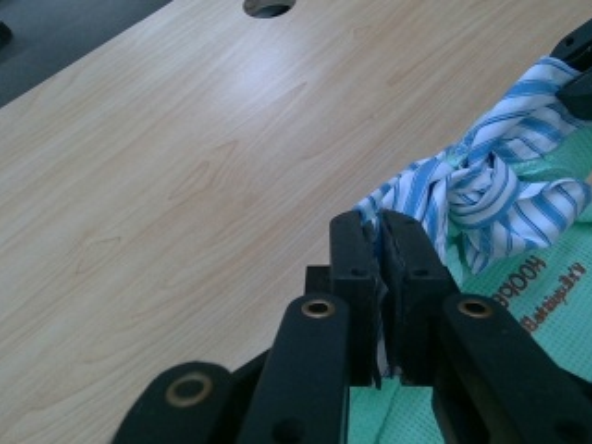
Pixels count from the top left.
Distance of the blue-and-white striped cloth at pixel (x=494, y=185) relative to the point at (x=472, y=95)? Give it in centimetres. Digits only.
19
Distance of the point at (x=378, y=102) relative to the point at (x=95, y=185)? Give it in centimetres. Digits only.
20
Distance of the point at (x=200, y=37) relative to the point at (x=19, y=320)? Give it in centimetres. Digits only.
25
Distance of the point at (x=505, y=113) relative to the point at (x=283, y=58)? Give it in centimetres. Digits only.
23
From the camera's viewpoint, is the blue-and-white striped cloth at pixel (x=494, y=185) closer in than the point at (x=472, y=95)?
Yes.
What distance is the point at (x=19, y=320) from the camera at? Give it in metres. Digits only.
0.24
